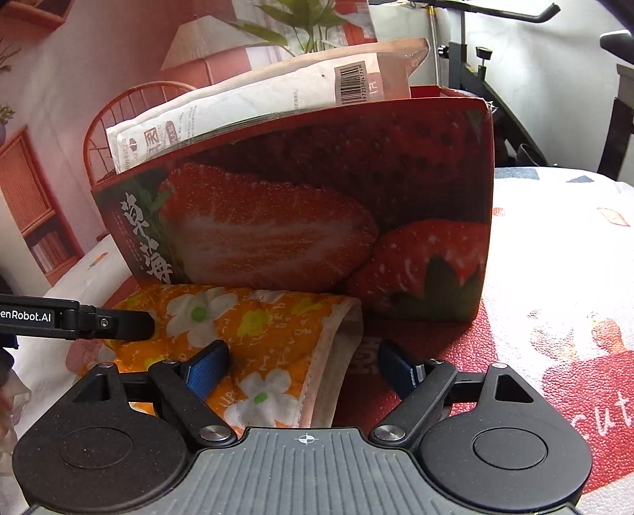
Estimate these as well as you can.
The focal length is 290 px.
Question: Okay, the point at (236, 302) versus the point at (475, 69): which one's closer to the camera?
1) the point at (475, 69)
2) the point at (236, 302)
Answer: 2)

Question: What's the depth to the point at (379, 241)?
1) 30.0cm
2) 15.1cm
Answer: 2)

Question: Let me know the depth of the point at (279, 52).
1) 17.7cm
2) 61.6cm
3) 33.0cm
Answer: 2)

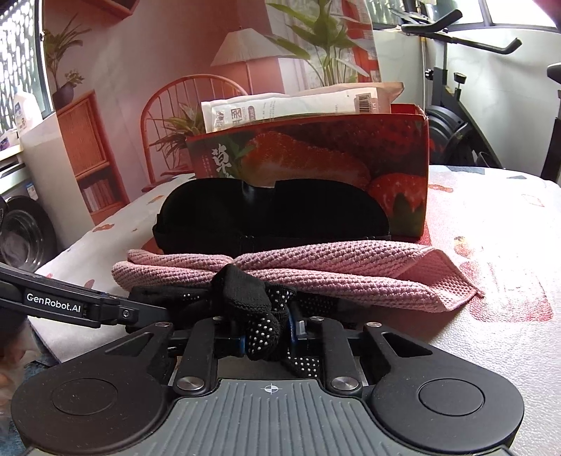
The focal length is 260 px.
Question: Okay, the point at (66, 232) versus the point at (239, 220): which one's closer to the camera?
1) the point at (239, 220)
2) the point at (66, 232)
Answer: 1)

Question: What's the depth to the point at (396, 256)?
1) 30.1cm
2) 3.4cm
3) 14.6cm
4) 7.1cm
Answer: 3)

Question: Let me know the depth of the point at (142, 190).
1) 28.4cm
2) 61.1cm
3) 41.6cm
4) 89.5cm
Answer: 4)

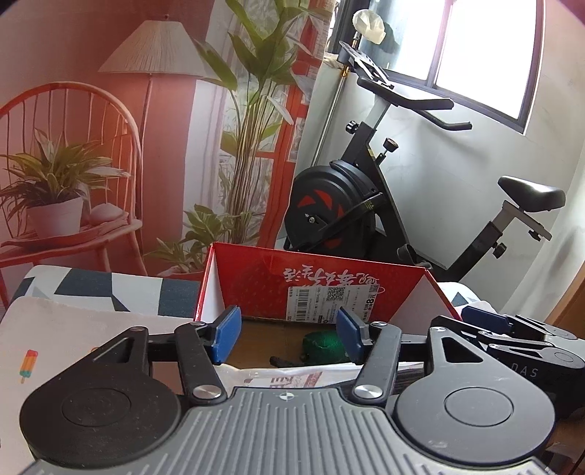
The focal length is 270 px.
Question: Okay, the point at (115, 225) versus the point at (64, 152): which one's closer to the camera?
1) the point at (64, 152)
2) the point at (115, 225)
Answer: 1)

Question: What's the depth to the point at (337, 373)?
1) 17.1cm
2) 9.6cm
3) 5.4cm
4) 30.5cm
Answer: 1)

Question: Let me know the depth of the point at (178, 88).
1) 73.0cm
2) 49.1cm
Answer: 2)

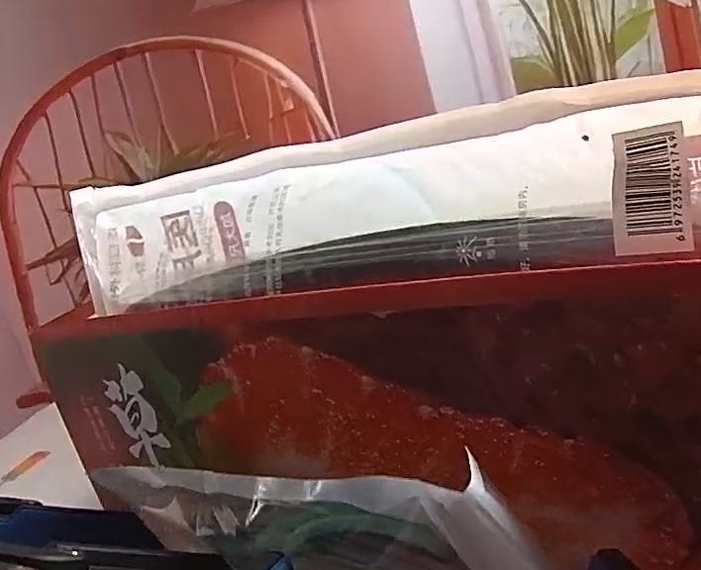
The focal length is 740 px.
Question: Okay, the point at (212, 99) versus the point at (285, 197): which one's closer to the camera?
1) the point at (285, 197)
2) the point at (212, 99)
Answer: 1)

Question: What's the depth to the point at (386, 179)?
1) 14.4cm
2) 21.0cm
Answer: 2)

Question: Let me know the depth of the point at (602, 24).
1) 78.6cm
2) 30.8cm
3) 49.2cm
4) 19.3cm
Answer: 1)

